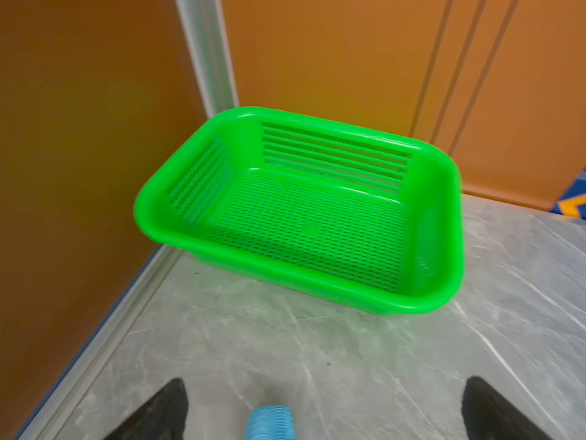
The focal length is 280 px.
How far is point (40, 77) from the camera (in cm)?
25.2
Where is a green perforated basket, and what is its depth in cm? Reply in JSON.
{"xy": [318, 206], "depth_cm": 46.3}
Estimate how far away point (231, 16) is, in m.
0.427
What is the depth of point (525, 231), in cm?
46.2
